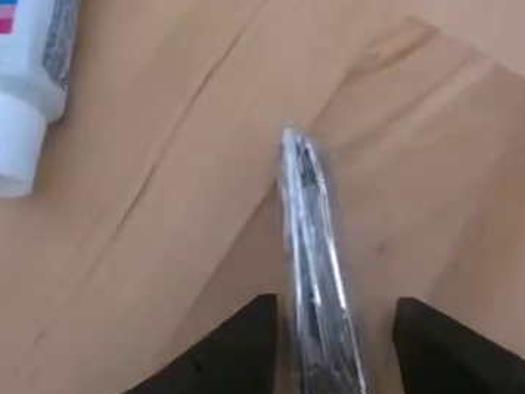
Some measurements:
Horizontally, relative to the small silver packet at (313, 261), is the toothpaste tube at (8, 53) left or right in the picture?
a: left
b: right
a

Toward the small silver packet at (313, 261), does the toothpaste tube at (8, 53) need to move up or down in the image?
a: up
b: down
b

